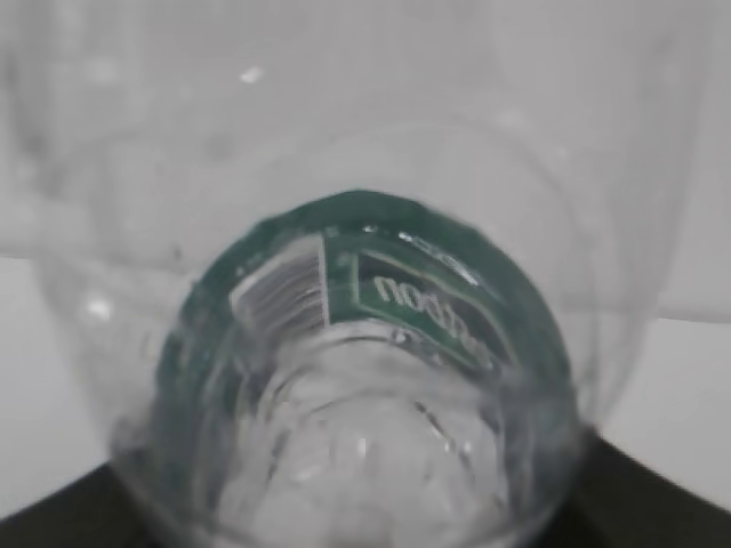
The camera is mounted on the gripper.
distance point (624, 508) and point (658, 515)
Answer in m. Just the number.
0.004
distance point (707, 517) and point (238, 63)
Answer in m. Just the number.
0.375
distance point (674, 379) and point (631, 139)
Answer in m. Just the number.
0.184
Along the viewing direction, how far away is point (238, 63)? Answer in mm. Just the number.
379
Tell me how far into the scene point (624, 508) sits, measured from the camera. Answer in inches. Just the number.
2.6
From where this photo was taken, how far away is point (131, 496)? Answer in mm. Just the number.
69
